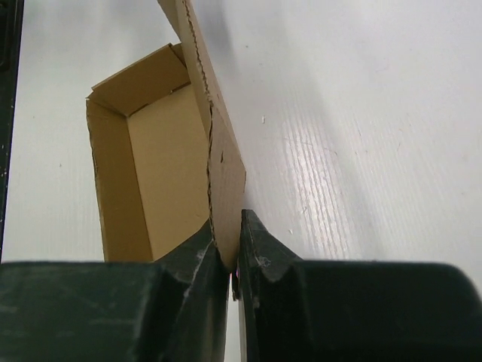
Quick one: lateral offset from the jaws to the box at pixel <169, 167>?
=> left 66 millimetres
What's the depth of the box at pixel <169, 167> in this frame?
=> 293 millimetres
